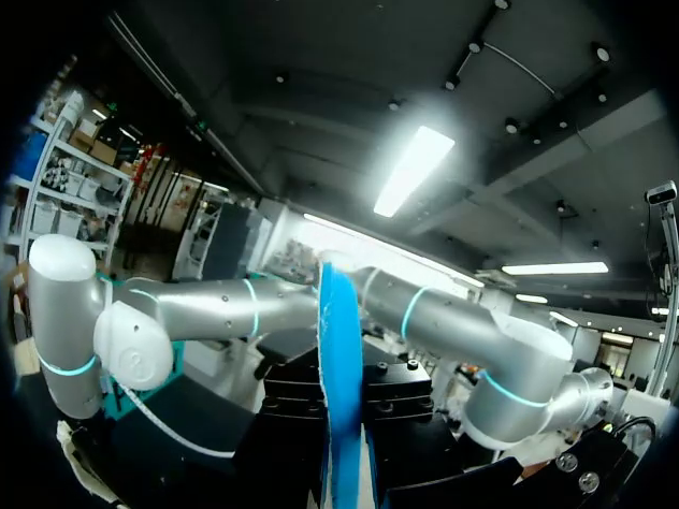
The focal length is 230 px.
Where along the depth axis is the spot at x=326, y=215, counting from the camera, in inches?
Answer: It's 247.2 inches away.
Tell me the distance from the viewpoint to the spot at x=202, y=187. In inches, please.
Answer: About 158.6 inches from the camera.
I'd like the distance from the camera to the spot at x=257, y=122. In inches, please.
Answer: 140.4 inches from the camera.
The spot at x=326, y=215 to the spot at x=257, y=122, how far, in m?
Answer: ~3.275 metres
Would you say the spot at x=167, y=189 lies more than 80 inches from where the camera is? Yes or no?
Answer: yes
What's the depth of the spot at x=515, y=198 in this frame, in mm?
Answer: I'd estimate 2489 millimetres.
